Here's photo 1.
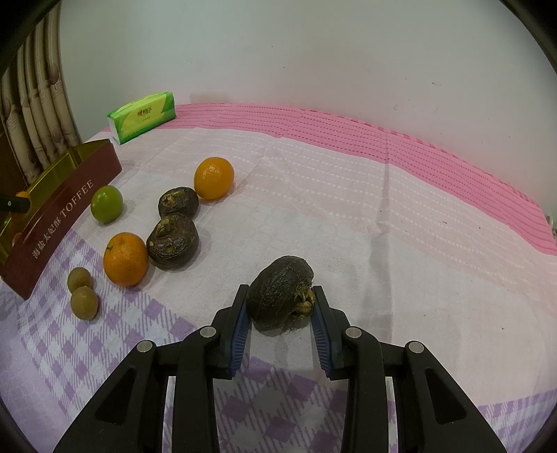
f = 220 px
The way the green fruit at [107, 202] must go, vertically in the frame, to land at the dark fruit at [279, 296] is down.
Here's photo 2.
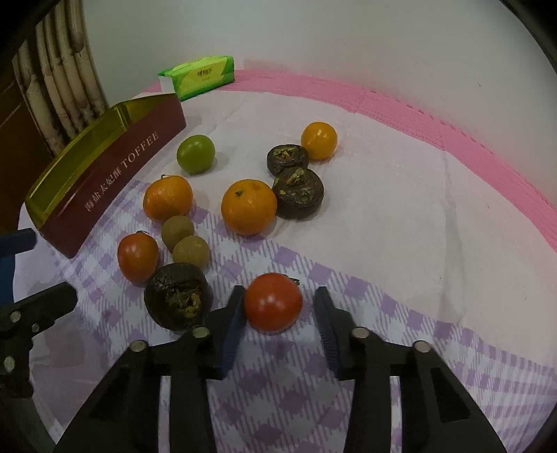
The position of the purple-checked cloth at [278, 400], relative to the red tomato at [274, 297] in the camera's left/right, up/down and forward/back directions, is 0.3 centimetres to the right, 6.2 centimetres down and 0.8 centimetres back.
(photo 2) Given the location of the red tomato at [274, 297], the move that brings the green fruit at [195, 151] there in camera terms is 7.1 centimetres to the right, 10.5 centimetres down and 6.7 centimetres back.
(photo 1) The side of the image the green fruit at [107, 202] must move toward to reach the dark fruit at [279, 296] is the right.
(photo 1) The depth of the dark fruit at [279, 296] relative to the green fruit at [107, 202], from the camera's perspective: closer.
